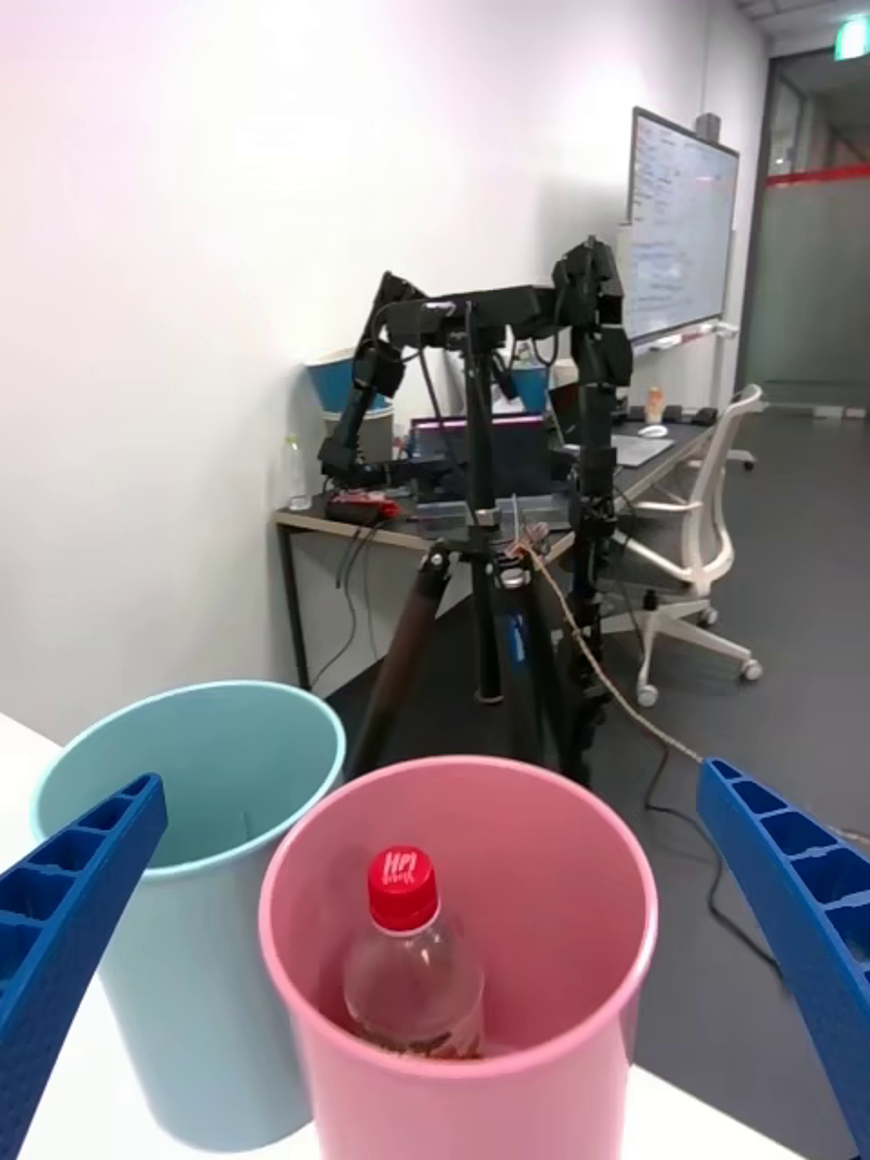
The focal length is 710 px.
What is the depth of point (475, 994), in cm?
33.9
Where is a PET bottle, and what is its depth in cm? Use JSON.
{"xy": [412, 959], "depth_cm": 31.6}
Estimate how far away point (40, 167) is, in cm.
130.9
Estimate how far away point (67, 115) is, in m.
1.33
